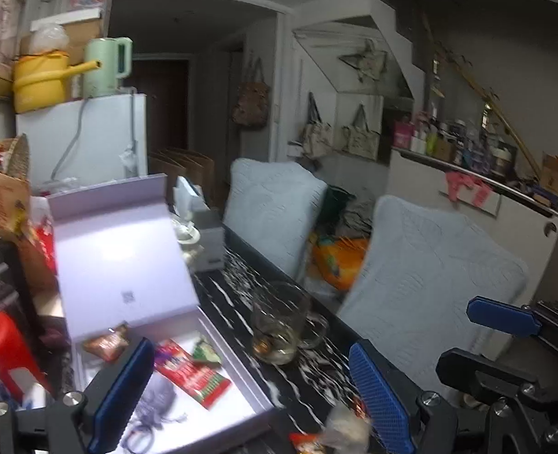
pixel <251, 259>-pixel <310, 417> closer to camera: Pixel <310, 417>
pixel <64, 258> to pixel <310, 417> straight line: 0.457 metres
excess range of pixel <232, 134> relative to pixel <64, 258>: 2.651 metres
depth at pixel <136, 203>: 0.478 metres
